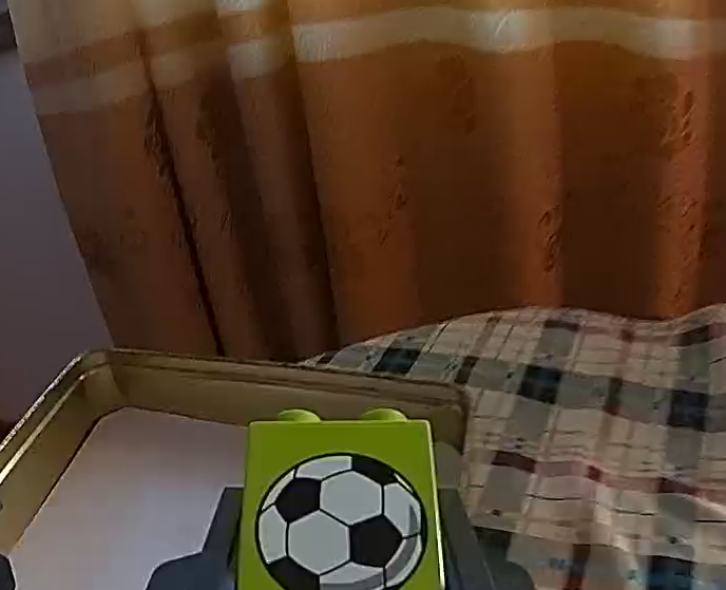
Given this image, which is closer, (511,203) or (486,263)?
(511,203)

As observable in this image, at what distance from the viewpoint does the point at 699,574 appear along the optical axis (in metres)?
0.225

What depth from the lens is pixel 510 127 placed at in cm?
55.5

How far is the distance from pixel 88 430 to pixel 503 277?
43.2 cm

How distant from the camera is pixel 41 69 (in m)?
0.626

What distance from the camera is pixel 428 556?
3.67 inches

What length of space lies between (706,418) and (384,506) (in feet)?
0.868

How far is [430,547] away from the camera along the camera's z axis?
0.309 ft

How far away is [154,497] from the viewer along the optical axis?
280 mm

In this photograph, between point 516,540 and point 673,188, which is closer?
point 516,540

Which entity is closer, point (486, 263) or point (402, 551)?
point (402, 551)

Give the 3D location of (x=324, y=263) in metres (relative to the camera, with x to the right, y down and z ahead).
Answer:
(-0.041, -0.034, 0.689)

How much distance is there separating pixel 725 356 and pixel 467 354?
0.484 ft

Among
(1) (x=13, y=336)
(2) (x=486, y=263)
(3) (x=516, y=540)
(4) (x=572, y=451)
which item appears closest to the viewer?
(3) (x=516, y=540)

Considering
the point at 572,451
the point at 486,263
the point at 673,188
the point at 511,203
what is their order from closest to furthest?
the point at 572,451, the point at 673,188, the point at 511,203, the point at 486,263

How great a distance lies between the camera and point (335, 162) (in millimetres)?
607

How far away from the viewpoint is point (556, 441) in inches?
11.93

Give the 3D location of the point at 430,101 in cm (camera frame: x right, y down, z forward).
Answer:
(6.4, -18.3, 59.5)

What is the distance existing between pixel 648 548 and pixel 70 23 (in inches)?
25.77

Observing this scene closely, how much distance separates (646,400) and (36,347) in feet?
3.512

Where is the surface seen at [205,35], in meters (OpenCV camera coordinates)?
(-0.157, -0.265, 0.608)

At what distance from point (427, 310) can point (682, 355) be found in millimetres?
397

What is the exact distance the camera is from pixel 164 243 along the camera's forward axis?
2.273 feet
